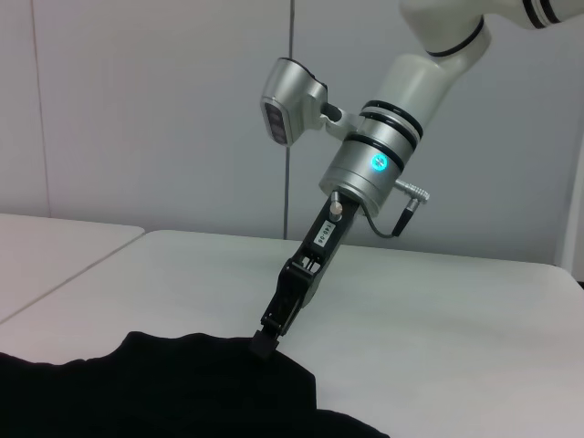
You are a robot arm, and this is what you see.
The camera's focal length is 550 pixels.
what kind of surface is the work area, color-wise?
plain white tabletop

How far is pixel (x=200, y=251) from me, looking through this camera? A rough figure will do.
30 inches

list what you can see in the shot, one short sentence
A white and silver robot arm with a camera and black gripper, a black cloth, a white table and a pale paneled wall.

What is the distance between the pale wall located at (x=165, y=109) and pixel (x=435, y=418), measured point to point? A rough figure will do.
23 inches

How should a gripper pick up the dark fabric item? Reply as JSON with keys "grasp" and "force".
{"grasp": "pinch a raised fold or edge", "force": "light to moderate"}

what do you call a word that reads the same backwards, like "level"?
a palindrome

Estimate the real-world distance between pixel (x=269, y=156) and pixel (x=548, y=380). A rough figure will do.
19 inches

